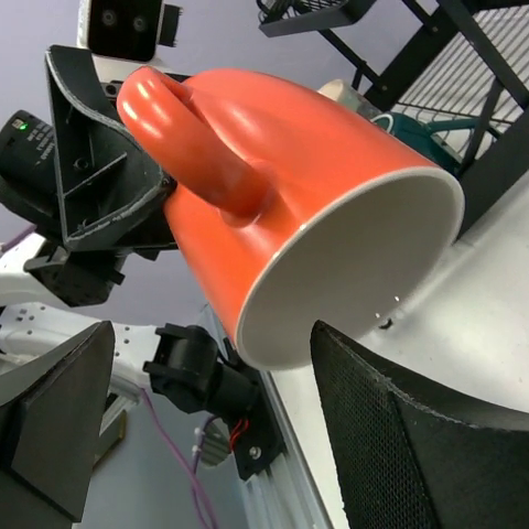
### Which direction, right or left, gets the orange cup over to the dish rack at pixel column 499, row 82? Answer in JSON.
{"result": "right"}

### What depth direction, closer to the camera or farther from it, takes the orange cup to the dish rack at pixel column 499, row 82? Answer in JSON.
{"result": "farther"}

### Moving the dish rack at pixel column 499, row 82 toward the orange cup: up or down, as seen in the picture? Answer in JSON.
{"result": "down"}

